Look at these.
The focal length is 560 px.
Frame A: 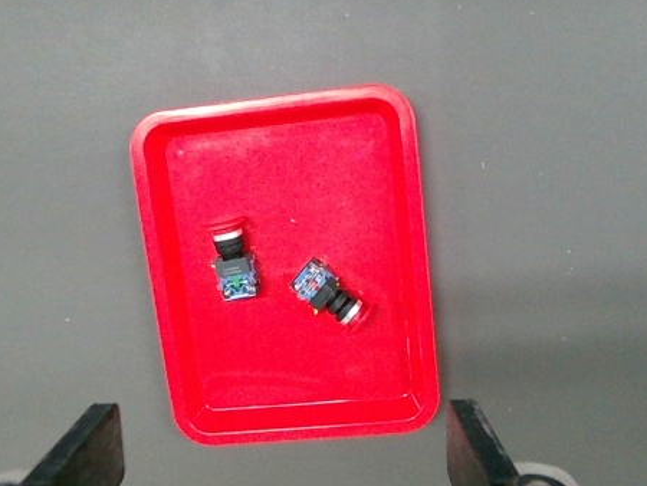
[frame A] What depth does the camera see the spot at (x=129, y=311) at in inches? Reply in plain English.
The range from the camera to the spot at (x=129, y=311) is 22.7 in.

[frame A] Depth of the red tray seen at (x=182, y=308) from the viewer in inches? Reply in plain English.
The camera's distance to the red tray seen at (x=182, y=308) comes out to 22.2 in.

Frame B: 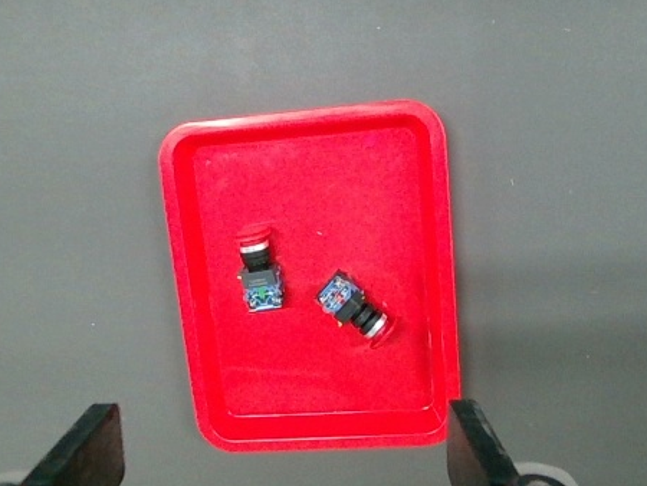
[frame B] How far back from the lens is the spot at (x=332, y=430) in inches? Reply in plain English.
From the lens, the spot at (x=332, y=430) is about 22.3 in away.

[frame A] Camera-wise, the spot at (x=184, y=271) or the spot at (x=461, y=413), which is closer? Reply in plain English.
Measured from the camera, the closer of the spot at (x=184, y=271) and the spot at (x=461, y=413) is the spot at (x=461, y=413).

